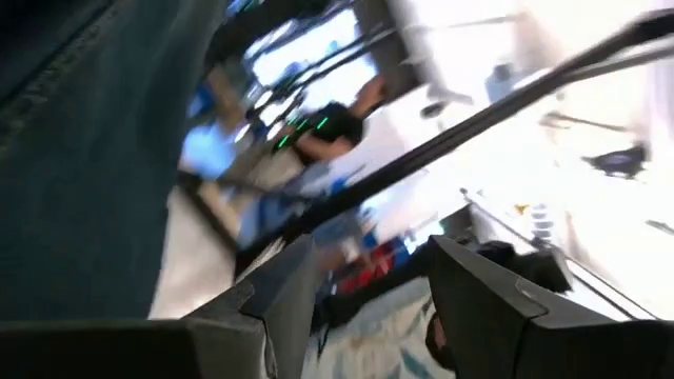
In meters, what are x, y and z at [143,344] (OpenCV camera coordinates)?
(-0.020, 0.016, 0.035)

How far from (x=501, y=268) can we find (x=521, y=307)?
0.018 metres

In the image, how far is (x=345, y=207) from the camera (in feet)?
2.367

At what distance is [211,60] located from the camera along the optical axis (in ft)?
1.939

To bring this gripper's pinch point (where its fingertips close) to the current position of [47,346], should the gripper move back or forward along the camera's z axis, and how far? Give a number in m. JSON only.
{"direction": "back", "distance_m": 0.075}

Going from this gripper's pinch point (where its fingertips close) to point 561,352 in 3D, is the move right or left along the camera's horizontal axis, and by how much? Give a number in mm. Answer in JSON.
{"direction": "right", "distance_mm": 23}

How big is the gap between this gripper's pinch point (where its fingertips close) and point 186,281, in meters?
0.488

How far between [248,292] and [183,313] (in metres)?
0.470

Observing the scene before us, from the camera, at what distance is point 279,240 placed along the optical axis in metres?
0.726

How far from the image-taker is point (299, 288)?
7.9 centimetres

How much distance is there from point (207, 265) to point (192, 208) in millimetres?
130

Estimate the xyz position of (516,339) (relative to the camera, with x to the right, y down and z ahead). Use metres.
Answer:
(0.032, 0.026, 0.061)

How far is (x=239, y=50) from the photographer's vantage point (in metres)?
0.602

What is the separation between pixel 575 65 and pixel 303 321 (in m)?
0.833

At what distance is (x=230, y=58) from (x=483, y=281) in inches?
24.92

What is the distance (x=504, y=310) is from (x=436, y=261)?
0.108 feet

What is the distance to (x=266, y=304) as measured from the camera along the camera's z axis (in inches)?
2.45

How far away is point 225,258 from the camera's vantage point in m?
0.699

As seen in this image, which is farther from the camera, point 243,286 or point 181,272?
point 181,272

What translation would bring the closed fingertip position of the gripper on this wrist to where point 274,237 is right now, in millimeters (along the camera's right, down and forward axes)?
(-150, 75, 618)

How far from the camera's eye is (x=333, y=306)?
81.8 centimetres

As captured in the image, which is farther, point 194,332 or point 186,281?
point 186,281

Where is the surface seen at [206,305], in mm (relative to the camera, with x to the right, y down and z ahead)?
(-25, 21, 63)

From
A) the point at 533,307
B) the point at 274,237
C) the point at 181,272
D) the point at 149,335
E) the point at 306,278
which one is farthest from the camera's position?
the point at 274,237

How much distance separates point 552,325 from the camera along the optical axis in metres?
0.054

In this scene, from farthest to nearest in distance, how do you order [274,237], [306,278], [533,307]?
[274,237]
[306,278]
[533,307]

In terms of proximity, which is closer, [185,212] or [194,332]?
[194,332]
